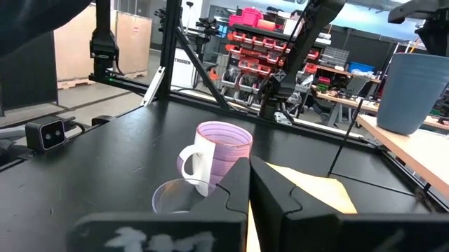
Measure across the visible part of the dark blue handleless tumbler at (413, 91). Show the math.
Actual size ≈ 12.3 cm
Opposite edges: (403, 134), (423, 54)
Size in pixels = √((423 − 403)² + (134 − 54)²) = 82 px
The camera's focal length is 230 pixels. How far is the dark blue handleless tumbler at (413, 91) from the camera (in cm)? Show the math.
Distance = focal length × actual size / size in pixels = 230 × 12.3 / 82 = 34.5 cm
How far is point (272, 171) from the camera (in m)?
0.087
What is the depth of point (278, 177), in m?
0.081
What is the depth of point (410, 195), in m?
0.499
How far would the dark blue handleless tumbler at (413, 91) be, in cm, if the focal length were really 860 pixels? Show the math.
Distance = focal length × actual size / size in pixels = 860 × 12.3 / 82 = 129.0 cm
